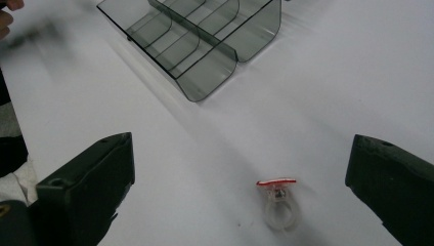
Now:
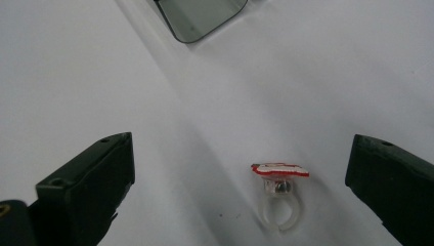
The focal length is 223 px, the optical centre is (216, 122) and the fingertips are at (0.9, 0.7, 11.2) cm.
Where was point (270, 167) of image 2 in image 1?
[269, 180]
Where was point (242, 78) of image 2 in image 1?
[240, 120]
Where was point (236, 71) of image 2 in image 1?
[236, 116]
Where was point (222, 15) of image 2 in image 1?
[219, 79]
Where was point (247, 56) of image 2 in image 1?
[242, 104]
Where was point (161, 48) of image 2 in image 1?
[178, 108]
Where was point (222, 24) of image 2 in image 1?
[220, 84]
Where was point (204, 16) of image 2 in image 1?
[206, 81]
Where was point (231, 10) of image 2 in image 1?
[225, 74]
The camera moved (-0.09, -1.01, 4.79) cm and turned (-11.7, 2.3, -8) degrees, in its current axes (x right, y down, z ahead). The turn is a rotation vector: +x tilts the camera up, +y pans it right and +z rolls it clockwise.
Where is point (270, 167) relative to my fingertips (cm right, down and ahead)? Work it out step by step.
Match in image 1: (269, 180)
Lens distortion: small
With the camera's turn undone = (269, 180) rotated by (11.7, -2.3, 8) degrees = (253, 139)
Disparity in y = 139 − 167 = -28 px
Pixels from centre = 139 − 122 = 17 px
Depth = (focal length × move down − pixels from centre × move ahead) ÷ disparity = (223 × (-1.01) − 17 × 4.79) ÷ (-28) = (-225.23 − 81.43) ÷ (-28) = -306.66 ÷ (-28) = 11.0 cm
Right of the camera = (x − centre x) × depth ÷ focal length = (270 − 216) × 11.0 ÷ 223 = 2.7 cm
Down from the camera = (y − centre y) × depth ÷ focal length = (167 − 122) × 11.0 ÷ 223 = 2.2 cm
Offset = (right, down, depth) − fingertips = (2.7, 2.2, 11.0) − (0.9, 0.7, 11.2) = (1.8, 1.5, -0.2) cm
Is that point where the fingertips would close? maybe
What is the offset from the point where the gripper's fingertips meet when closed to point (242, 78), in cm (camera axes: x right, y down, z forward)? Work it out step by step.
Match in image 1: (240, 120)
Lens distortion: small
With the camera's turn undone = (240, 120) rotated by (11.7, -2.3, 8) degrees = (235, 77)
Disparity in x = 235 − 242 = -7 px, too small to triangulate
Depth ≈ 14.3 cm
Right of the camera = (x − centre x) × depth ÷ focal length = (242 − 216) × 14.3 ÷ 223 = 1.7 cm
Down from the camera = (y − centre y) × depth ÷ focal length = (78 − 122) × 14.3 ÷ 223 = -2.8 cm
Offset = (right, down, depth) − fingertips = (1.7, -2.8, 14.3) − (0.9, 0.7, 11.2) = (0.8, -3.5, 3.1) cm
Is that point where the fingertips would close? no
